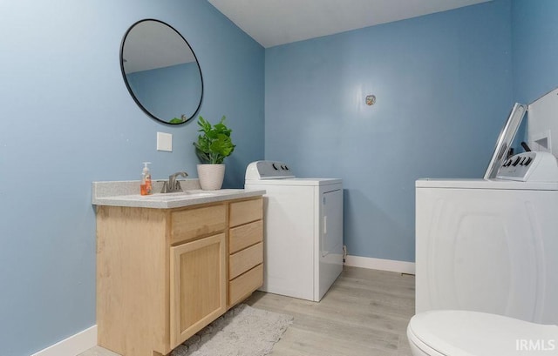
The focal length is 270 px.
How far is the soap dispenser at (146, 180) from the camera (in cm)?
165.5
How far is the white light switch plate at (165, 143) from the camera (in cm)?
190.5
